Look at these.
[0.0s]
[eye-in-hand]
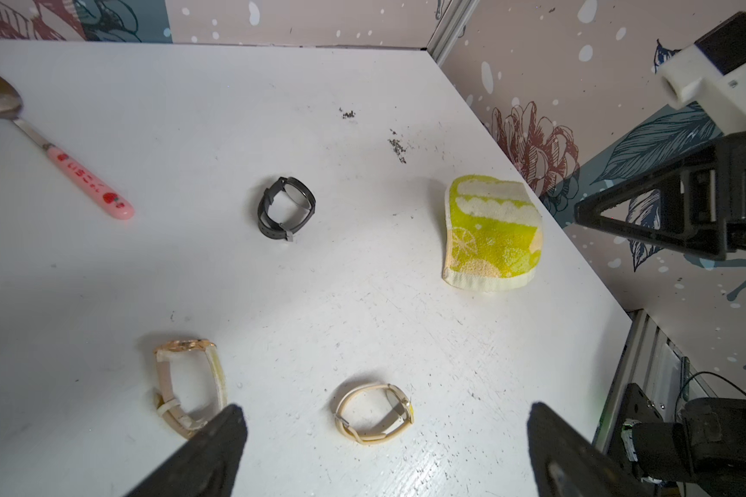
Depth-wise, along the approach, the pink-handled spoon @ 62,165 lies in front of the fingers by 19.0 centimeters.
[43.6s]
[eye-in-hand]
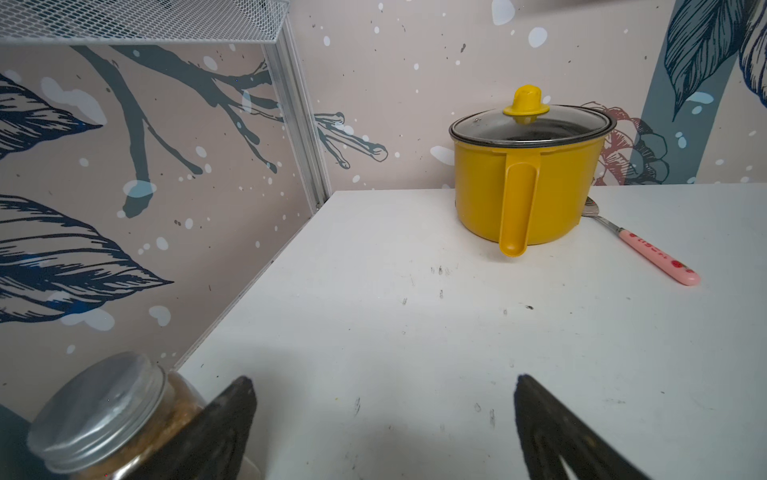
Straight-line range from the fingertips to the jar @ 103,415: 11.7 centimeters.
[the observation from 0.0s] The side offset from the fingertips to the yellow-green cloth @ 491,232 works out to 14.1 centimeters to the right.
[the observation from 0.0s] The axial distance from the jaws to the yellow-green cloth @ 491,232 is 28.6 centimeters.
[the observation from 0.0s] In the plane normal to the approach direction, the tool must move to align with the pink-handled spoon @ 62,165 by 27.5 centimeters to the left and 3.8 centimeters up.
